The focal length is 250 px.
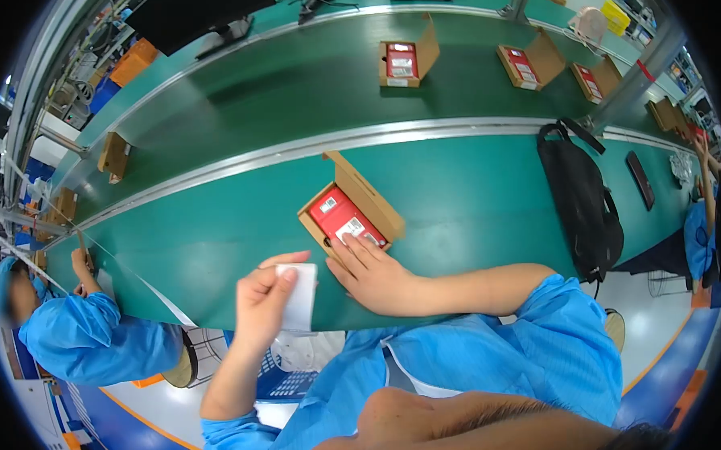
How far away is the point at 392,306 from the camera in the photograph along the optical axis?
310mm

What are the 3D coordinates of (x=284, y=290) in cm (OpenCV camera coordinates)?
(-7.6, 6.7, 23.6)

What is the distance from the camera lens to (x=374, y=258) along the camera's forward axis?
33.8 cm

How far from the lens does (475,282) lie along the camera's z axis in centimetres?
29.9

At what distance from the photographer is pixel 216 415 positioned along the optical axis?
8.17 inches

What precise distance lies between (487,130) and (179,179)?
66.8 centimetres

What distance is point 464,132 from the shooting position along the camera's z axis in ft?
1.33

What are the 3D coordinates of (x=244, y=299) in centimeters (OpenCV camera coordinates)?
(-11.5, 7.5, 22.1)

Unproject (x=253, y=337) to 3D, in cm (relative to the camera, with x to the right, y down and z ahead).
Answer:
(-10.8, 11.4, 21.6)

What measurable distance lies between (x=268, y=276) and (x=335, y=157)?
6.22 inches

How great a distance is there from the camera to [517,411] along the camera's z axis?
8.0 cm

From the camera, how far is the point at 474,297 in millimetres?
292

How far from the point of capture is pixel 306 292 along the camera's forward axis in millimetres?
254

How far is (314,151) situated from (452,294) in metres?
0.32

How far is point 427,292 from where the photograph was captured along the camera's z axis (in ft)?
1.00
